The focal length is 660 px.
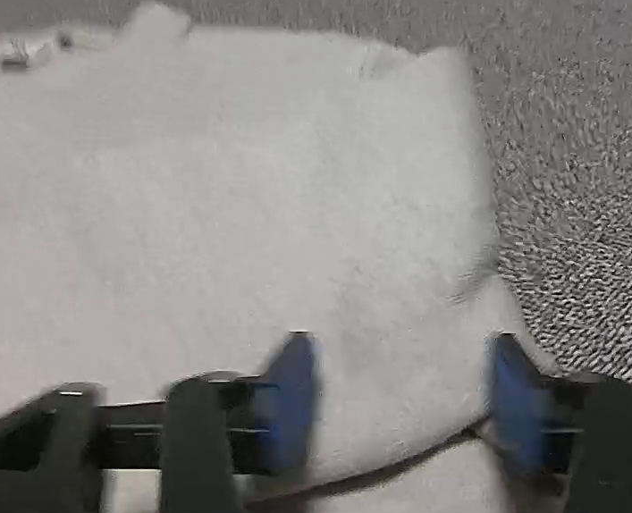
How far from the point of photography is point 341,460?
14.3 centimetres

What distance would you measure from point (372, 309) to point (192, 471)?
109mm

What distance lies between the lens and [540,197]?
0.24 metres

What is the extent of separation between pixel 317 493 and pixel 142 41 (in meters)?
0.27

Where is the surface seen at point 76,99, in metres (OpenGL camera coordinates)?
(-0.116, 0.071, -0.295)

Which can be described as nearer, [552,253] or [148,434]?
[148,434]

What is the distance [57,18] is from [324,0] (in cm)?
18.5

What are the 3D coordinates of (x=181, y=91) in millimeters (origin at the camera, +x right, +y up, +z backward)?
(-62, 73, -289)

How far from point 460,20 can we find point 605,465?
337mm

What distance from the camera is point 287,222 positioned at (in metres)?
0.21

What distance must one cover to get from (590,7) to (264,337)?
32.0 centimetres

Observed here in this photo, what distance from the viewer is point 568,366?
0.18 m

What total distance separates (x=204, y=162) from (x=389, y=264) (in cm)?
8.8

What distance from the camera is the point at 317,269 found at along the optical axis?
0.635 feet

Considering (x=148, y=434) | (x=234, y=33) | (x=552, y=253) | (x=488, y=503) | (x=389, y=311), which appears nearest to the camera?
(x=148, y=434)

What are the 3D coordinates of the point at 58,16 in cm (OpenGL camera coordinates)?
(-18.2, 15.9, -41.3)

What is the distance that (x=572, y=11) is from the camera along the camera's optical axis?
1.201 ft

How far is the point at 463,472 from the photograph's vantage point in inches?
6.26

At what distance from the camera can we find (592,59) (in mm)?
318

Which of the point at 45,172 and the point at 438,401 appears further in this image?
the point at 45,172

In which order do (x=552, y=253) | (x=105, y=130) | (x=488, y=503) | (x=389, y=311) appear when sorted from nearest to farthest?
(x=488, y=503) < (x=389, y=311) < (x=552, y=253) < (x=105, y=130)

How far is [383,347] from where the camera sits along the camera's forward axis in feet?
0.56
